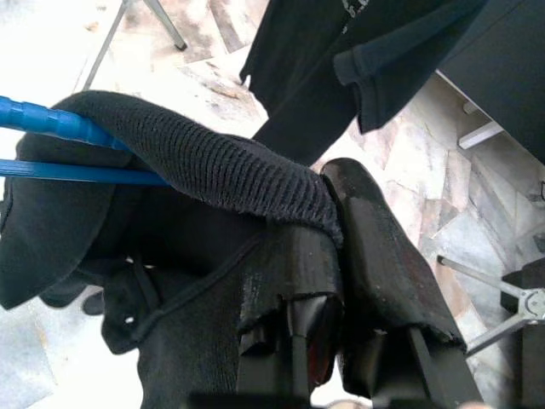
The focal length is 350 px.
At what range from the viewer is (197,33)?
3.382 feet

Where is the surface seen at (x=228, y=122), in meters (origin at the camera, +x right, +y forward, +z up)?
(-0.130, 0.974, 0.225)

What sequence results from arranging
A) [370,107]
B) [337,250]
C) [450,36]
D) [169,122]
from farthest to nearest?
[370,107] → [450,36] → [169,122] → [337,250]

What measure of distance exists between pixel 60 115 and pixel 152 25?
1027 millimetres

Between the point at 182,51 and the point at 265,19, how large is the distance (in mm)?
431

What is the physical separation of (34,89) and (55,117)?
2.802ft

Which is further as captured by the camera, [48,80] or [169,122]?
[48,80]

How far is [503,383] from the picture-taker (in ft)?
3.657

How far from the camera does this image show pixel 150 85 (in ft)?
2.967

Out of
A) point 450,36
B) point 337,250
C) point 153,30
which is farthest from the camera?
point 153,30

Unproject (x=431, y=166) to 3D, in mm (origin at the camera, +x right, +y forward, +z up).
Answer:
(608, 1327, 136)

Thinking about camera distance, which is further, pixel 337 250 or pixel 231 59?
pixel 231 59

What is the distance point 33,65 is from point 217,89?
44.5 centimetres

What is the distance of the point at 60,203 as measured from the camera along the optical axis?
0.484 feet

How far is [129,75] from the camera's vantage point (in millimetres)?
888

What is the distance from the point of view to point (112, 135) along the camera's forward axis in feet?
0.350

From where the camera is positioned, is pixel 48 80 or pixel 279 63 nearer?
pixel 279 63

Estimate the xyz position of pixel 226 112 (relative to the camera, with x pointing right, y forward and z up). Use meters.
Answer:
(-0.139, 0.983, 0.257)

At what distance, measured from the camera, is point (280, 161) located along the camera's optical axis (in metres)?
0.073

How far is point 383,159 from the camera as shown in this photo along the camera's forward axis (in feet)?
3.994

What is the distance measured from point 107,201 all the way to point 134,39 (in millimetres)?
951

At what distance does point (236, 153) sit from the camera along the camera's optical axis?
73mm

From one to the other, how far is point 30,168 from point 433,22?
0.360 m
